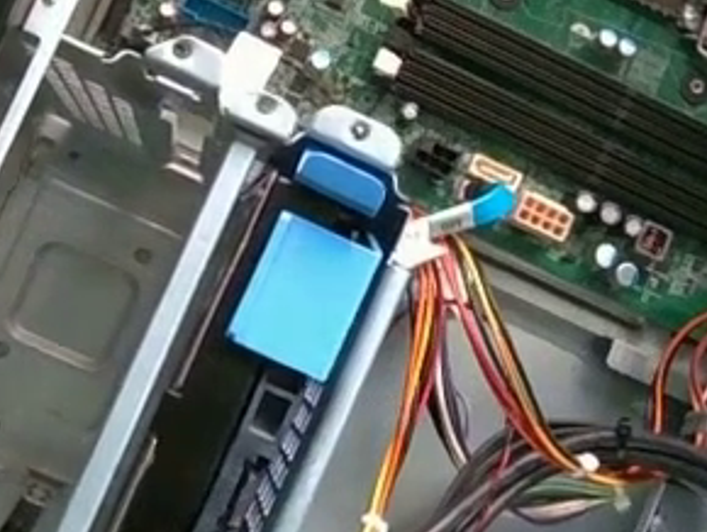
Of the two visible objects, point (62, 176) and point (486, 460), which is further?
point (62, 176)

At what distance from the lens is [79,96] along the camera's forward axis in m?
0.250

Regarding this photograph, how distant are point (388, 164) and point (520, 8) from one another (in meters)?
0.178

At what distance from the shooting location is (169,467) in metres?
0.179

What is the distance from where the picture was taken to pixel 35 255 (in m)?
0.320

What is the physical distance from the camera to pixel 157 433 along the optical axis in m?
0.179

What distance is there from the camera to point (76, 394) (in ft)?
1.055

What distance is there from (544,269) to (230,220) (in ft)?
0.597

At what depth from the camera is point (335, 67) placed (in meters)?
0.324

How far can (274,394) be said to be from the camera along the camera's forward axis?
0.183m

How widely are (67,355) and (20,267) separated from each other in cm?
3.4

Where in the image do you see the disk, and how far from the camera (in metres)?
(266, 374), 0.182 metres

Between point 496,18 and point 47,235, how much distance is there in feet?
0.559

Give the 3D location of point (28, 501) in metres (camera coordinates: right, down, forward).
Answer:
(-0.098, 0.071, 0.286)

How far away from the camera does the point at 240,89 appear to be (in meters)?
0.177

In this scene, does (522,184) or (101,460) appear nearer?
(101,460)

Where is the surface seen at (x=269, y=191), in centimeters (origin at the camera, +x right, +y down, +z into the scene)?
(-1.6, -1.4, 18.2)

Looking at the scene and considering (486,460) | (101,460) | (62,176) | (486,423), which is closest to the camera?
(101,460)
